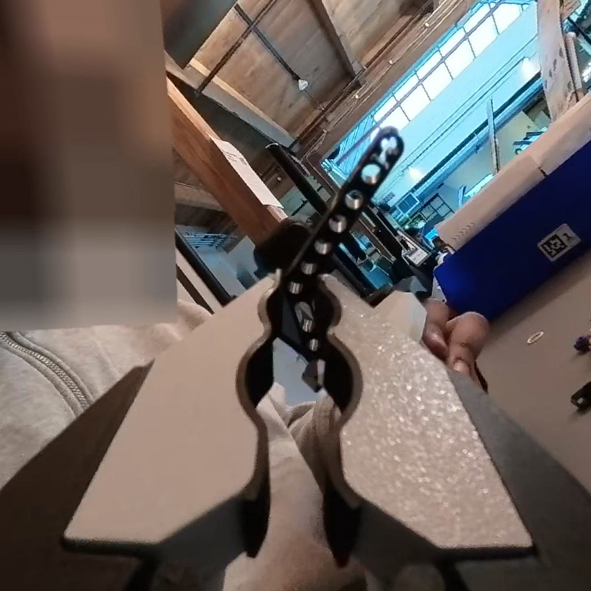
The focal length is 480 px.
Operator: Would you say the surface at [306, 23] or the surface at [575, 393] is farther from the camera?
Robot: Probably the surface at [306, 23].
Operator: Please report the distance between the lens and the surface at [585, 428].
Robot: Somewhere near 24.8 cm.
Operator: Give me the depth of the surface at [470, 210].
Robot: The depth is 61.8 cm.
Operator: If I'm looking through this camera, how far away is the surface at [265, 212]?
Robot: The depth is 219.0 cm.
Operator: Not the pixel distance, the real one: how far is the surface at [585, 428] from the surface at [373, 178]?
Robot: ~21.0 cm
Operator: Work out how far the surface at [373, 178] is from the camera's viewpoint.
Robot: Looks like 12.3 cm.
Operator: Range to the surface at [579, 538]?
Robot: 6.2 cm from the camera.
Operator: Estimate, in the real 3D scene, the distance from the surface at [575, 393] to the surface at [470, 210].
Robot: Roughly 37.1 cm in a straight line.
